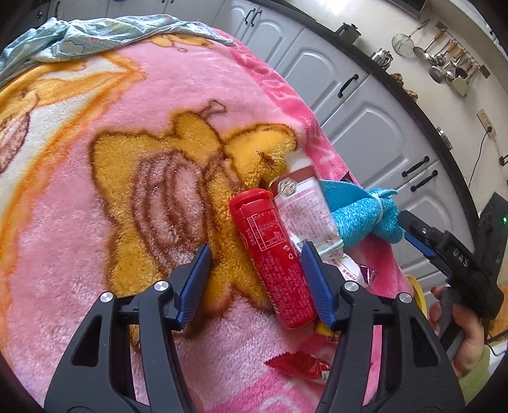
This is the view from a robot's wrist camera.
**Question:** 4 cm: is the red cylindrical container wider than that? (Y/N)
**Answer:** N

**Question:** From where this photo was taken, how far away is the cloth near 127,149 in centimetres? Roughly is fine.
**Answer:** Approximately 12 cm.

